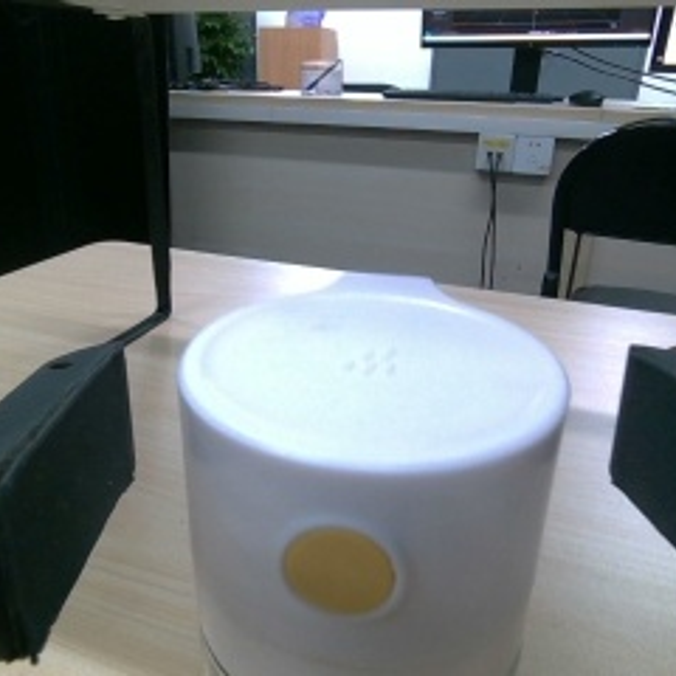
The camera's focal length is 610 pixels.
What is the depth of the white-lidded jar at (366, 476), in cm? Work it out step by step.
True size ≈ 5.1 cm
Edge pixels: (187, 476), (550, 476)
Size in the image = 550 - 187 = 363 px
Depth = focal length · true size / size in the image = 610 · 5.1 / 363 = 8.6 cm
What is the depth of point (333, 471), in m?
0.072
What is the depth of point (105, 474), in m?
0.090
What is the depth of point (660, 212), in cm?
81.2
